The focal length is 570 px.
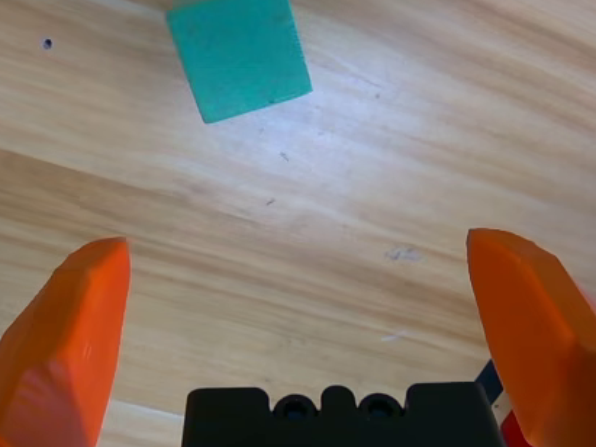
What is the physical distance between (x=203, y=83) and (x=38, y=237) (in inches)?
5.10

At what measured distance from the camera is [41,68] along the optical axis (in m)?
0.226

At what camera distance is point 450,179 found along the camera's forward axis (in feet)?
0.867

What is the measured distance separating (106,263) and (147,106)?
0.443 ft

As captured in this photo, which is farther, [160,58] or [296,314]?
[296,314]

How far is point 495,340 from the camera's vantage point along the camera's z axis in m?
0.128

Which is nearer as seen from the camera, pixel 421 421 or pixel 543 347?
pixel 421 421

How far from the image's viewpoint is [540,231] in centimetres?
28.2

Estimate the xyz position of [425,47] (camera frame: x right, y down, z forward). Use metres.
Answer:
(0.051, -0.071, 0.233)

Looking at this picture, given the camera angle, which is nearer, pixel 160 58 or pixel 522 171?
pixel 160 58

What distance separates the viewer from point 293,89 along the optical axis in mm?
197

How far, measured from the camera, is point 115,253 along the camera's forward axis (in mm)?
123

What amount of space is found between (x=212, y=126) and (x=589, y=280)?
0.676 feet

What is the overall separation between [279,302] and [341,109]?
0.106 m

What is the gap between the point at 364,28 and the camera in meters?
0.228

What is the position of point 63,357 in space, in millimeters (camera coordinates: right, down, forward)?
(-40, 23, 94)

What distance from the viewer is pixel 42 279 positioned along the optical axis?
279mm

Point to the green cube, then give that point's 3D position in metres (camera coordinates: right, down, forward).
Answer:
(237, 42), at (-0.020, -0.060, 0.188)
